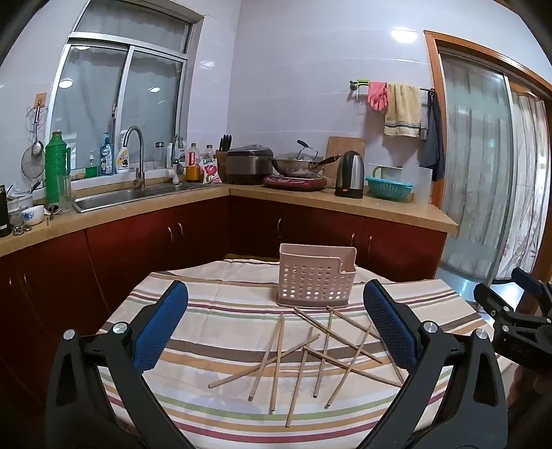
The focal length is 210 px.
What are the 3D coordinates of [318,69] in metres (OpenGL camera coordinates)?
(0.322, 1.144, -1.263)

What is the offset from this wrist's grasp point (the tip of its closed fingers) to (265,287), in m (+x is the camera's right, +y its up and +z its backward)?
(-0.030, -0.144, -0.444)

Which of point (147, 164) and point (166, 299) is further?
point (147, 164)

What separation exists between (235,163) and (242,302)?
3.094 feet

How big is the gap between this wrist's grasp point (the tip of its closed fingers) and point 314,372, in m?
0.297

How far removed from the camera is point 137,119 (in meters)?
1.215

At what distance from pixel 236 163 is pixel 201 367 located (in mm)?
1132

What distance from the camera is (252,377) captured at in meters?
0.291

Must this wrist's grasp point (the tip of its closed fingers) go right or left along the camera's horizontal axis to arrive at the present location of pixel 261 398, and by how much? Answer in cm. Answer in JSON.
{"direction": "left", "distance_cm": 2.2}

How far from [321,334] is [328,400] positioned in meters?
0.168

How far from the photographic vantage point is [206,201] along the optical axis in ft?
3.340

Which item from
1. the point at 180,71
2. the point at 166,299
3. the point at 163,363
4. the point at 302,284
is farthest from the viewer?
the point at 180,71

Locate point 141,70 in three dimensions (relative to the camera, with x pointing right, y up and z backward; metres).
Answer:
(-1.052, 1.193, -1.092)

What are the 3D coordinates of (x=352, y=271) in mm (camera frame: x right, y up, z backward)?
(188, -120, -492)

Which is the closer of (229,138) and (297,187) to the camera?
(297,187)

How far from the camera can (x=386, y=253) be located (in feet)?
2.635

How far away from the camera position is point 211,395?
24.4 cm

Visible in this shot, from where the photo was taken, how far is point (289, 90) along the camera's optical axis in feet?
4.661

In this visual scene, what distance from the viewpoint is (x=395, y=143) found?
1147 mm

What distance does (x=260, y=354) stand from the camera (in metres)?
0.345

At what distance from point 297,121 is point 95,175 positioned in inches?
56.31

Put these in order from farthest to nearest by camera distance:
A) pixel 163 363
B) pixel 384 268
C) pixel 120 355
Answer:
pixel 384 268, pixel 163 363, pixel 120 355

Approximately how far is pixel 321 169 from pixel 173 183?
991 millimetres

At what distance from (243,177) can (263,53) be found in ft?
4.039

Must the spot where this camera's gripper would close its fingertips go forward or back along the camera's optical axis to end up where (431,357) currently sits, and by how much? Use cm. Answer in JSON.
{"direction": "back", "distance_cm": 8.3}

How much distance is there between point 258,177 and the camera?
1268mm

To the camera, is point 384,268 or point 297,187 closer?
point 384,268
